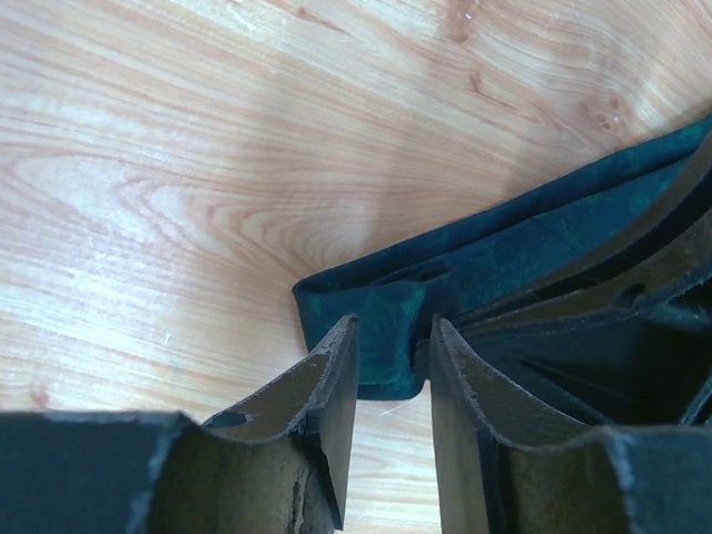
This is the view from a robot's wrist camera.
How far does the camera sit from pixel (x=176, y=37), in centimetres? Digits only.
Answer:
17.2
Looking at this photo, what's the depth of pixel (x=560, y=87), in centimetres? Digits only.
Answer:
21.6
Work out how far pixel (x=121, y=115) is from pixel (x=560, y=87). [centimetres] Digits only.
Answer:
18.3
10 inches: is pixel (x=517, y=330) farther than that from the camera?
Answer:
Nope.
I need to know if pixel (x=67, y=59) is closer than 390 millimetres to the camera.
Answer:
Yep.
